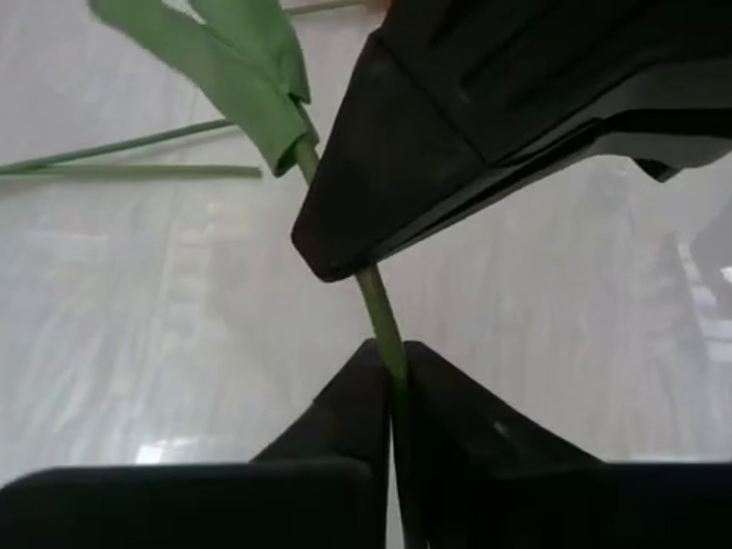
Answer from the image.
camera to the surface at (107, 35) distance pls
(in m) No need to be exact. It's 0.29 meters away.
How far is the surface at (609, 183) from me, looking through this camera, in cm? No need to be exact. Depth: 31 centimeters.
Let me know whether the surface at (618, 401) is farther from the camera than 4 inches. Yes
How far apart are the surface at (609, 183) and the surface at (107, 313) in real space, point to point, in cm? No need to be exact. It comes to 29 centimeters.
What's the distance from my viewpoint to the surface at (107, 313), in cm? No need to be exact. Maybe 23 centimeters.
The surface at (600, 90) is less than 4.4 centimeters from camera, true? No
